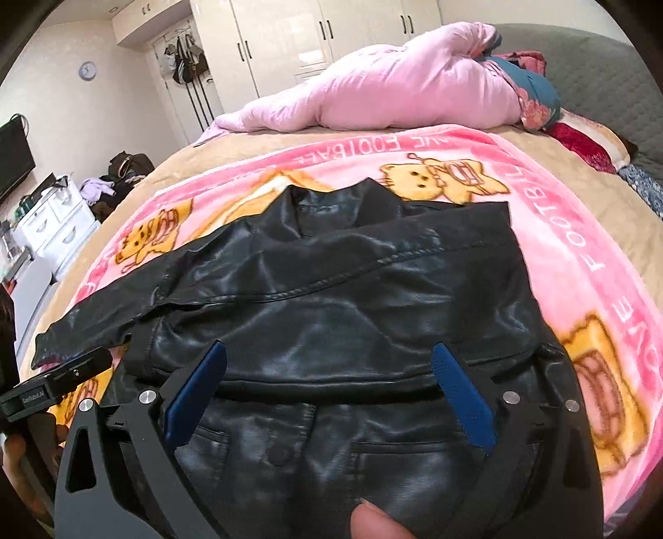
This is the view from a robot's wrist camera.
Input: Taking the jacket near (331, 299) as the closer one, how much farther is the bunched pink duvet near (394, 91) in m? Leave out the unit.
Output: 0.343
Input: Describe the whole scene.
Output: A bedroom is seen from over a bed, where a black leather-look garment lies on a pink blanket with cartoon bears. More bedding is bunched up toward the grey padded headboard. White cupboards, a small set of white drawers and a dark screen are in the background.
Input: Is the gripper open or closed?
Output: The gripper is open, with its two jaws spread apart.
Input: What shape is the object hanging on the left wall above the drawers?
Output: The small object high on the wall is round.
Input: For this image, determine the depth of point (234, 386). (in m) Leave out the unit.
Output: 0.176
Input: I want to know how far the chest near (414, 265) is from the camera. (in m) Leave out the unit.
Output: 0.201
